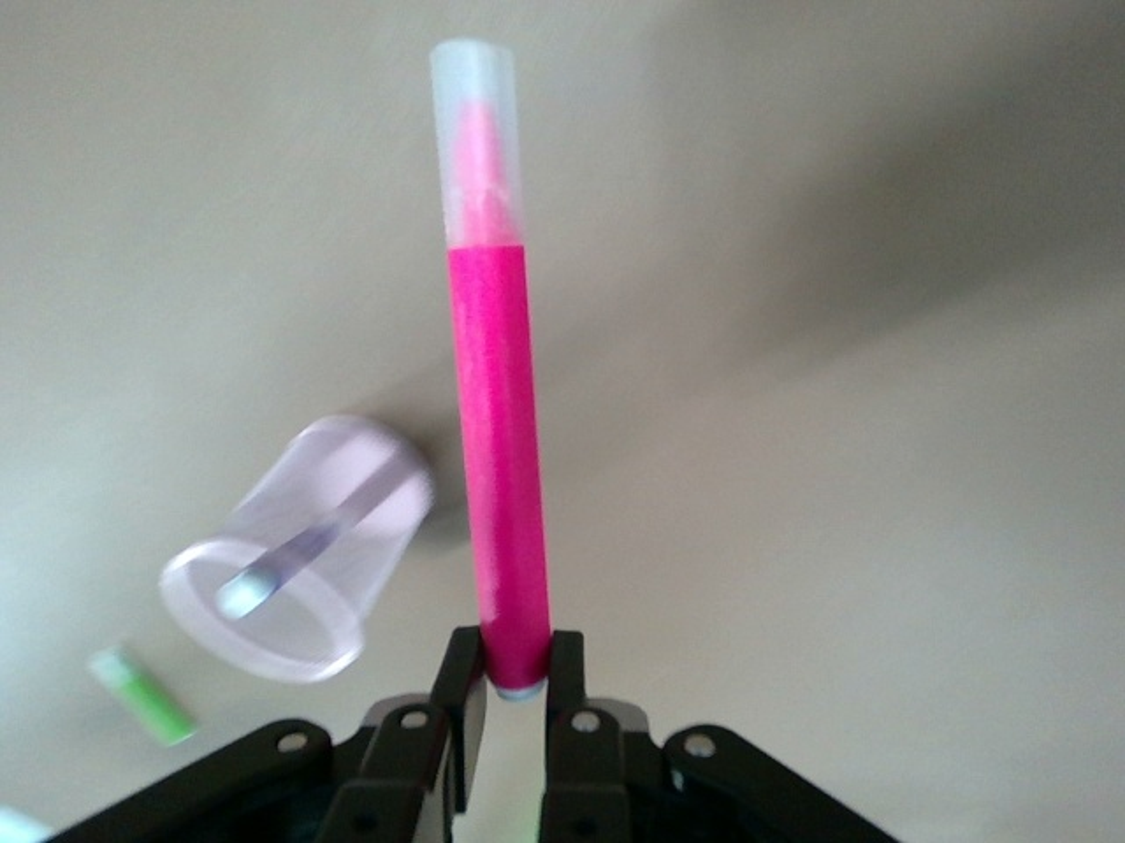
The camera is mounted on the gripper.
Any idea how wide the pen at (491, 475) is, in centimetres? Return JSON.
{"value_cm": 1.5}
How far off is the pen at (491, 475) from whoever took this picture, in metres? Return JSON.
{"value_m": 0.135}
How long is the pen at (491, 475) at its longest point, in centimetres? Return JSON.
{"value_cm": 13.2}
